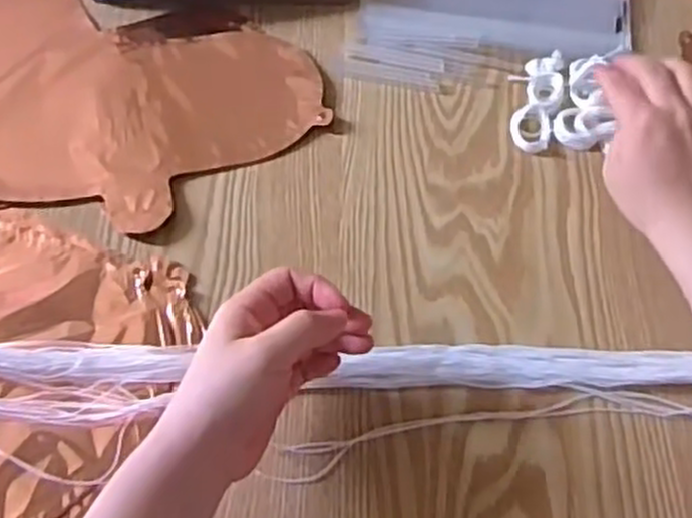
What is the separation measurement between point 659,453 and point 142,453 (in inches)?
11.62

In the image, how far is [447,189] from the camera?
552mm

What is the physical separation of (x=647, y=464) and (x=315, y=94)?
1.091 feet

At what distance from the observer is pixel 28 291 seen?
1.657ft

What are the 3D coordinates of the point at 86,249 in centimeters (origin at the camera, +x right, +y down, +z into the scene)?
(-16.5, -0.5, 51.7)

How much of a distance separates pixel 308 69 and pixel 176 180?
133 millimetres

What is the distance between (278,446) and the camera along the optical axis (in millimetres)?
461

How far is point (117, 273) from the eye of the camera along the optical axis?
50.4cm

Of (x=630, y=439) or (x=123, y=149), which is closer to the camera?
(x=630, y=439)

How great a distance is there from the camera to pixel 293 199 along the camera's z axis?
54.5cm

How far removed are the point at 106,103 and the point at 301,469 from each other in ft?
0.971

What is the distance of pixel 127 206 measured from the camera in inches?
20.94

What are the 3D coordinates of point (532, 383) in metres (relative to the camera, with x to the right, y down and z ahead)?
(0.112, 0.075, 0.476)

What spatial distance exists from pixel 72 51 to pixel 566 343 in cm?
40.9

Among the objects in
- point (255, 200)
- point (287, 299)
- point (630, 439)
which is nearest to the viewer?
point (287, 299)

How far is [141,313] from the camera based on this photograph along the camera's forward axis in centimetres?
49.6

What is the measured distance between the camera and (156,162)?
55.0 cm

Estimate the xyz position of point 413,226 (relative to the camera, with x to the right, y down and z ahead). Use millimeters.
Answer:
(46, -21, 536)

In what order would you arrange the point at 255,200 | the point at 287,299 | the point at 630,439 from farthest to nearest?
the point at 255,200 → the point at 630,439 → the point at 287,299

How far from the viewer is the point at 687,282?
0.458m

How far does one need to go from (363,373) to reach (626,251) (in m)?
0.199

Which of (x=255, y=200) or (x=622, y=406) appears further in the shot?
(x=255, y=200)
